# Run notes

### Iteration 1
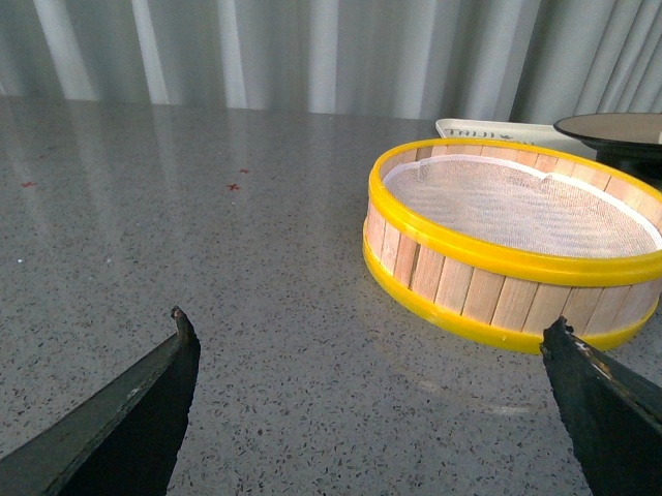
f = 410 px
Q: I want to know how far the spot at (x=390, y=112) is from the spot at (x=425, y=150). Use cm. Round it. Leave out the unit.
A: 37
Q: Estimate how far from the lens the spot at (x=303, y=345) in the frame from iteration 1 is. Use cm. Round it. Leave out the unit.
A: 25
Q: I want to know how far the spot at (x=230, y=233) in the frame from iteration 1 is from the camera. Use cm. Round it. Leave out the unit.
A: 36

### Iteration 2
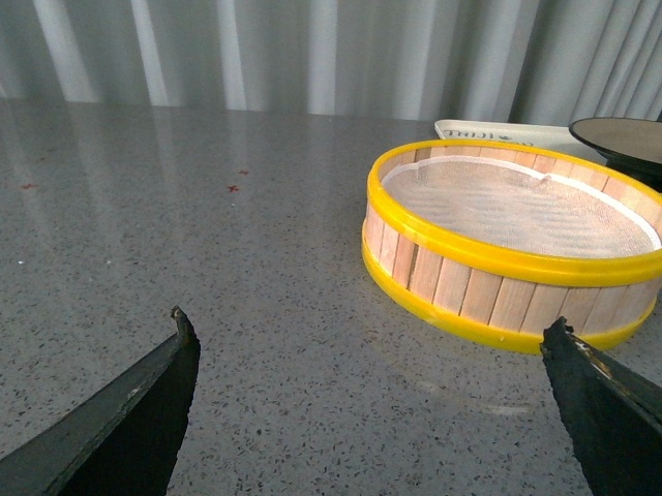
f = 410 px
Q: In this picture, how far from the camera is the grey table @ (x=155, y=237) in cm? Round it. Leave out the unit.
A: 35
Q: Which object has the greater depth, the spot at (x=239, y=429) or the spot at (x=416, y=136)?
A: spot at (x=416, y=136)
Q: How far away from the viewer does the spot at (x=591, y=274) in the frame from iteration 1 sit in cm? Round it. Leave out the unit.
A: 22
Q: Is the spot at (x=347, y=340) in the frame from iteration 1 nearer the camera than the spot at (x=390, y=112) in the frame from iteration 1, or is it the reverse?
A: spot at (x=347, y=340) in the frame from iteration 1
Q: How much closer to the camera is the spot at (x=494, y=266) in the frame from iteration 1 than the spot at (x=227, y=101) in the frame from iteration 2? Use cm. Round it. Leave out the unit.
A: 51
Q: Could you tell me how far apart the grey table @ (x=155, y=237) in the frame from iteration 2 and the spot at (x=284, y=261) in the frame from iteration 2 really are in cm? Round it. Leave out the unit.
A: 12
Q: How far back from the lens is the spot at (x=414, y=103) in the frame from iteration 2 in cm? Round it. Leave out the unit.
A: 70
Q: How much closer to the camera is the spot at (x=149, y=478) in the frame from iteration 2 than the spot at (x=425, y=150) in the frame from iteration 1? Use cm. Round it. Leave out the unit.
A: 31
